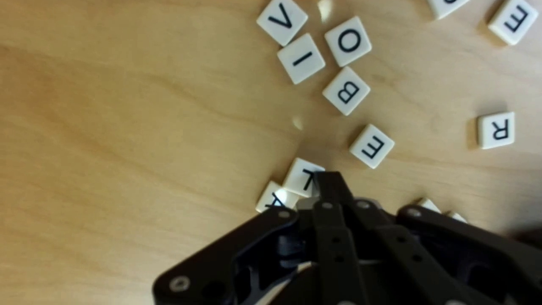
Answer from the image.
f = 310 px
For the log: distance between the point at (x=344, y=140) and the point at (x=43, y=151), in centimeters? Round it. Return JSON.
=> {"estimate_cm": 16}
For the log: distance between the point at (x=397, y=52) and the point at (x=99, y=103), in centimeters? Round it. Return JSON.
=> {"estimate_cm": 15}
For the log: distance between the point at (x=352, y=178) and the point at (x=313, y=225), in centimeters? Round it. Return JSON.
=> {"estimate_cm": 7}
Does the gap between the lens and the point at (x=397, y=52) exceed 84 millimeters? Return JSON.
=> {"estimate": true}
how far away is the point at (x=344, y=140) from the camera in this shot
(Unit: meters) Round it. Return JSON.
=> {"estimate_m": 0.17}
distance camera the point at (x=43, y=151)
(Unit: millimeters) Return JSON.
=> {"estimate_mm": 161}
